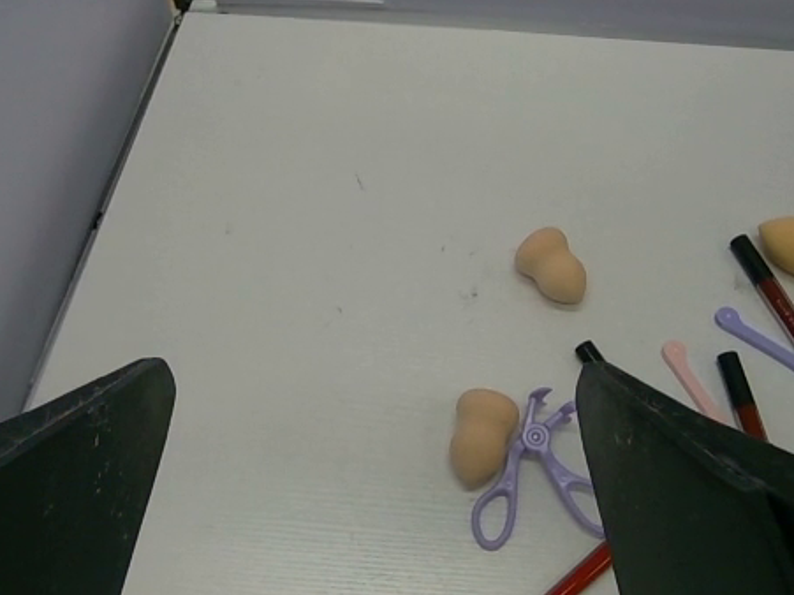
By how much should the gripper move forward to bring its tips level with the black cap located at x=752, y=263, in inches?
about 10 in

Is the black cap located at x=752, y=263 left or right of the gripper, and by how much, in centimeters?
right 25 cm

